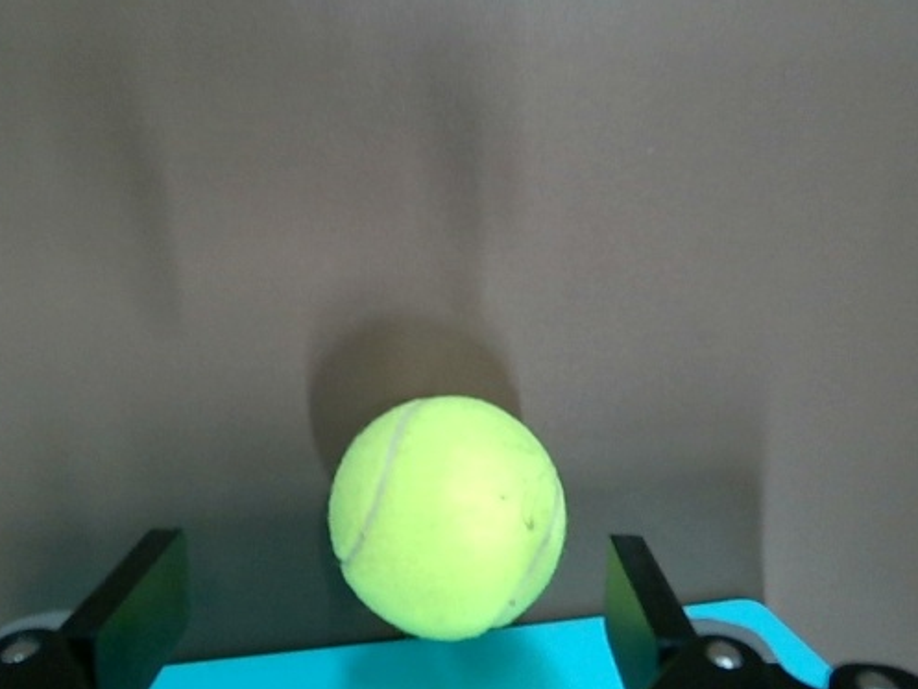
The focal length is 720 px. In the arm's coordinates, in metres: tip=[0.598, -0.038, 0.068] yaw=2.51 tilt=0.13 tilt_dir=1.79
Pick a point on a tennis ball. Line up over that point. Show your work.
Tennis ball: at (447, 518)
Where the gripper would land: (399, 510)
Offset right in the picture ≈ 0.013 m
Offset up in the picture ≈ -0.001 m
Picture right, in the arm's axes = (cos(yaw), sin(yaw)) = (cos(2.51), sin(2.51)) = (-0.807, 0.590)
Picture up, in the arm's axes = (-sin(yaw), cos(yaw)) = (-0.590, -0.807)
Move = offset right × picture right + offset up × picture up = 0.013 × (-0.807, 0.590) + (-0.001) × (-0.590, -0.807) = (-0.010, 0.008) m
Target = tip + move = (0.598, -0.038) + (-0.010, 0.008) = (0.588, -0.030) m
Length of the move = √((-0.010)² + 0.008²) = 0.013 m
Already lined up (within 0.02 m)? 0.013 < 0.02, so yes
